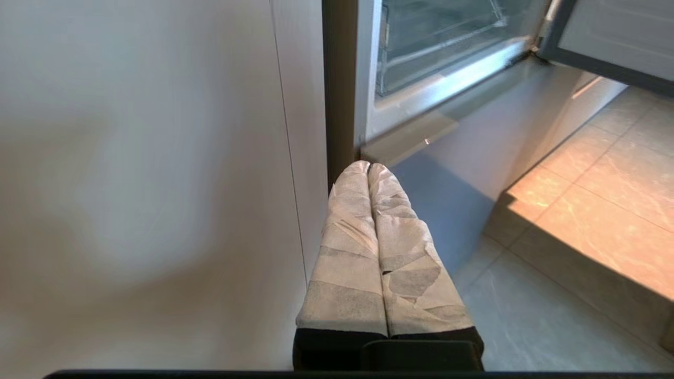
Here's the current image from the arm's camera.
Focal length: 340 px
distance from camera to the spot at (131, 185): 35 centimeters.
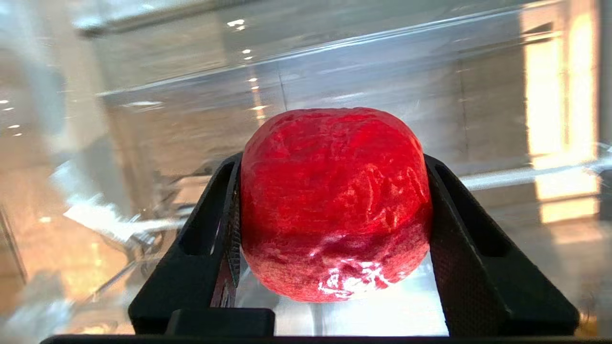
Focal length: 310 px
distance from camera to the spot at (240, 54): 32 centimeters.
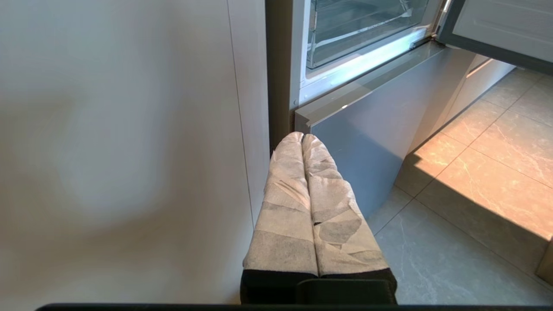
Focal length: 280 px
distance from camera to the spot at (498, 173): 150 centimeters.
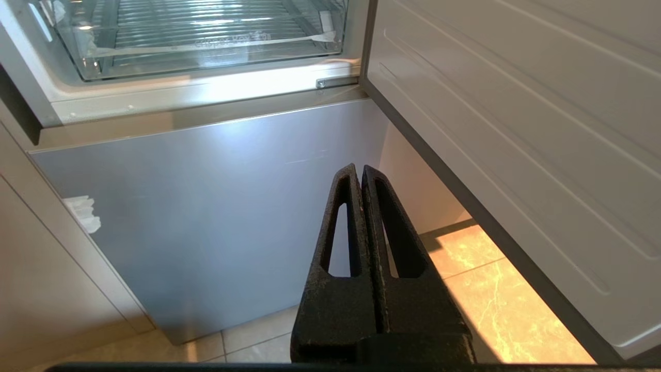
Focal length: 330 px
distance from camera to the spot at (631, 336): 27 centimeters.
